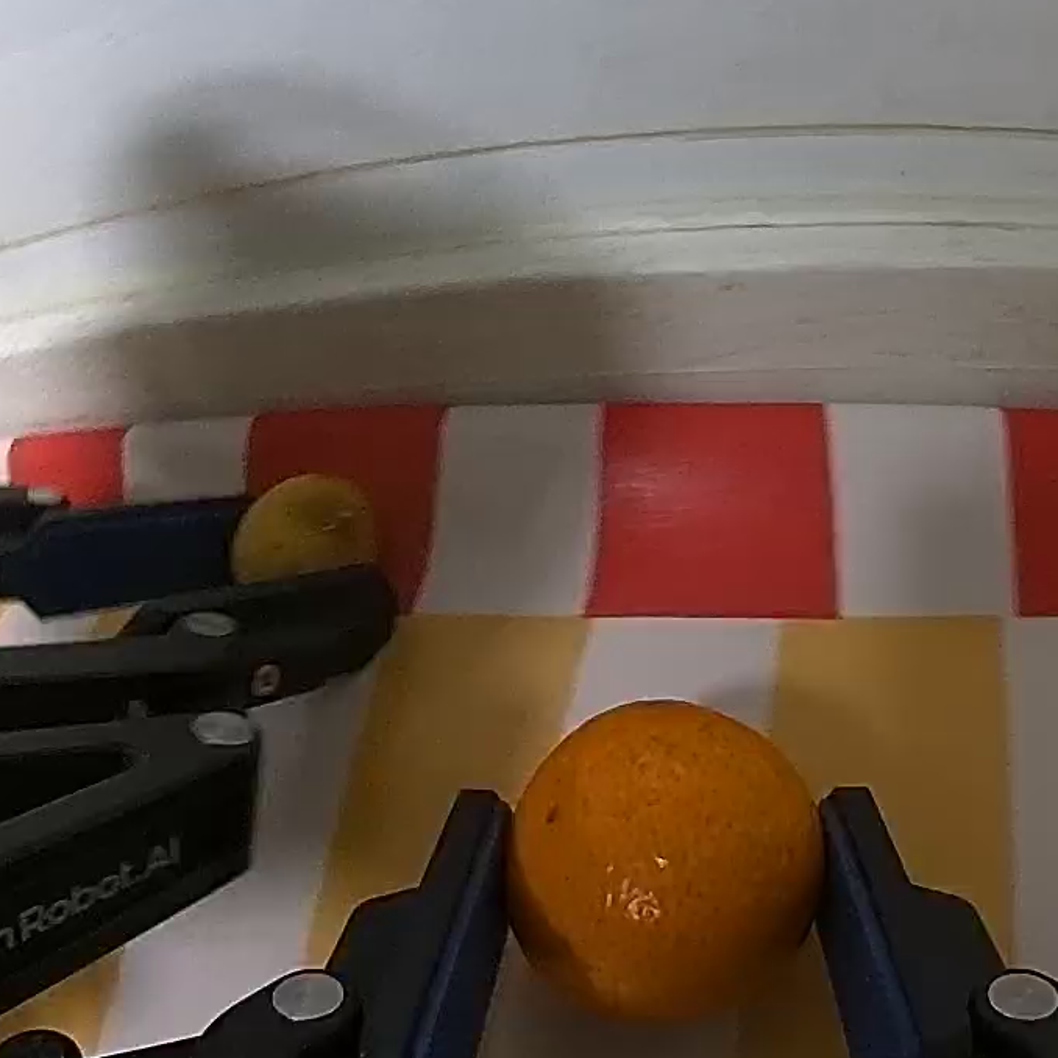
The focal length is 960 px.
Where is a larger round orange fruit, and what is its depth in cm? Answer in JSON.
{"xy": [665, 857], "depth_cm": 9.6}
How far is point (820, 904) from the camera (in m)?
0.106
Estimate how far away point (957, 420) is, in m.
0.172
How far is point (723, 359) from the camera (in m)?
0.173
